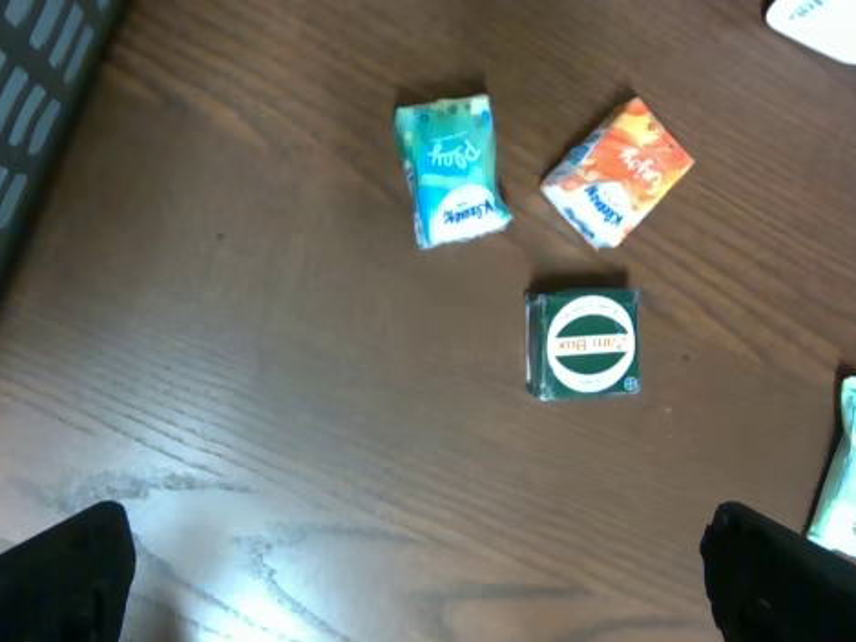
Tell me the width of the dark-green box in the real world. 65 millimetres
